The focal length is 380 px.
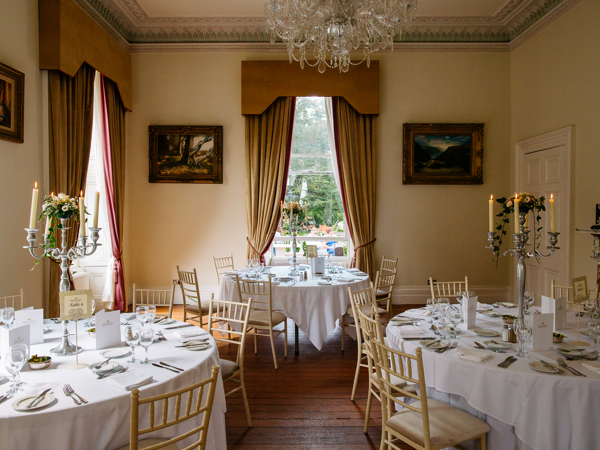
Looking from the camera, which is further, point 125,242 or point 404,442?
point 125,242

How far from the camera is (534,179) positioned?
6.19 m

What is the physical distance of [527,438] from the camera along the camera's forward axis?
209 cm

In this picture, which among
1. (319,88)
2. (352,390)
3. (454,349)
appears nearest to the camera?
(454,349)

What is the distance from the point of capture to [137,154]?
6.71 m

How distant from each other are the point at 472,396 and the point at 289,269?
343 cm

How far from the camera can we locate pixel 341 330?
5323 mm

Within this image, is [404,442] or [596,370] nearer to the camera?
[596,370]

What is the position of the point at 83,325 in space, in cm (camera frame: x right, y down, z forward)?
(-167, 77, 292)

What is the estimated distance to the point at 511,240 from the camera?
22.6 feet

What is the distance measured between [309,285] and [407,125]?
373 cm

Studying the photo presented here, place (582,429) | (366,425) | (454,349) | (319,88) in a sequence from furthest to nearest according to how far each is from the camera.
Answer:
1. (319,88)
2. (366,425)
3. (454,349)
4. (582,429)

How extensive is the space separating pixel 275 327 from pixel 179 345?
10.8 ft

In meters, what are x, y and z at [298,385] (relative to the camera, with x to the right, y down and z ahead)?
(-0.02, 1.56, 3.75)

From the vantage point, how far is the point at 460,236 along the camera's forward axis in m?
6.85

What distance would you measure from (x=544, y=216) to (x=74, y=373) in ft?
20.8

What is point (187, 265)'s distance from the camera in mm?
6794

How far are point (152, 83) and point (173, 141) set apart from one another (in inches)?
43.4

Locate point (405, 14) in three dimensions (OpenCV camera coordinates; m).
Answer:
(0.91, -1.83, 3.35)

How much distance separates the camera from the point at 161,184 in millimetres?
6736

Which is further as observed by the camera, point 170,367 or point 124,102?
point 124,102

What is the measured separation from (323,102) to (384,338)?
4867 millimetres

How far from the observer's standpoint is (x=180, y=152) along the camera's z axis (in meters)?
6.66
